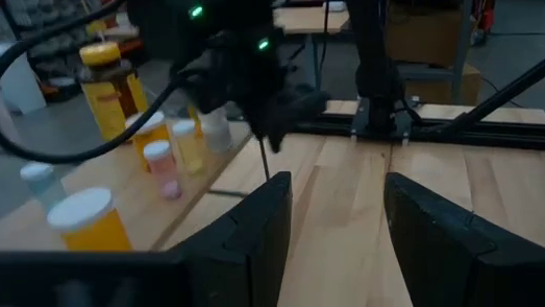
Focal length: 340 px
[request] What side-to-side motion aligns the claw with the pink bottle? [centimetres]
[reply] 17.0 cm to the left.
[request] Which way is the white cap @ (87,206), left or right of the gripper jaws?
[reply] Left.
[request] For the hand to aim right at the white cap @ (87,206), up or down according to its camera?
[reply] Down.
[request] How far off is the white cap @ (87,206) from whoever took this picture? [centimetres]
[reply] 26.6 cm.
